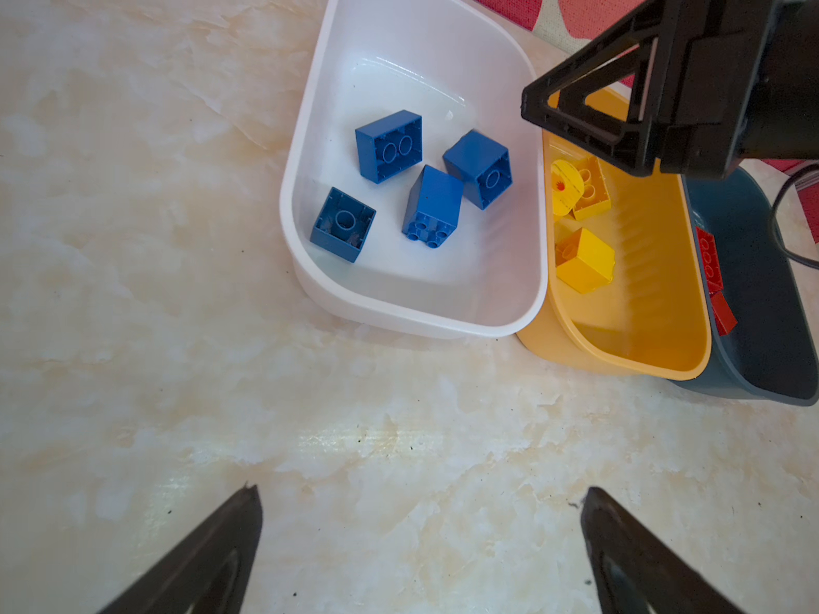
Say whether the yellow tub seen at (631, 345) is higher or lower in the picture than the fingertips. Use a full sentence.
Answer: The yellow tub seen at (631, 345) is higher in the picture.
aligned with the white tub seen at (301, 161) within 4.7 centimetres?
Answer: No
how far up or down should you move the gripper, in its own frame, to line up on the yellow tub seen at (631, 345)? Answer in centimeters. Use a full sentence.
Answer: For the arm to point straight at the yellow tub seen at (631, 345), its up/down shift in the gripper frame is 9 centimetres down.
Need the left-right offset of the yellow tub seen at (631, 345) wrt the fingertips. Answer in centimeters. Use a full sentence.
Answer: Seen from the wrist camera, the yellow tub seen at (631, 345) is offset from the fingertips by 20 centimetres right.
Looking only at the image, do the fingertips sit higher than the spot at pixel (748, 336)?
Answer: No.
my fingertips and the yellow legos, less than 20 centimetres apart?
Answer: No
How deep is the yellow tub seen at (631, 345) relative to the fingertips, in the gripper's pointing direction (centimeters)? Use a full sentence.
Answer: The yellow tub seen at (631, 345) lies ahead of the gripper tips, along the gripper axis, by 21 centimetres.
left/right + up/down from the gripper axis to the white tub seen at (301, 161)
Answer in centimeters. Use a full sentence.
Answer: To center the white tub seen at (301, 161) on the tool axis, the gripper moves 6 centimetres left and 7 centimetres up.
